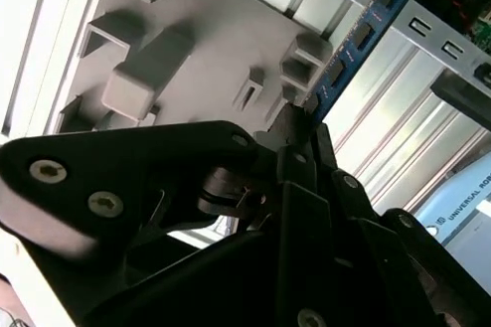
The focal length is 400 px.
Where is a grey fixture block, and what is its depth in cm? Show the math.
Position in the image: (138, 80)
Opposite edges: (127, 59), (165, 85)
Apparent span = √((165 - 127)² + (85 - 59)²) = 46 px
Physical span ≈ 3.0 cm
Distance from the camera = focal length × physical span / apparent span = 400 × 3.0 / 46 = 26.1 cm
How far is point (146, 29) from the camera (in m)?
0.360
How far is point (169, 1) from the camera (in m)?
0.347
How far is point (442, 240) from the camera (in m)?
0.445
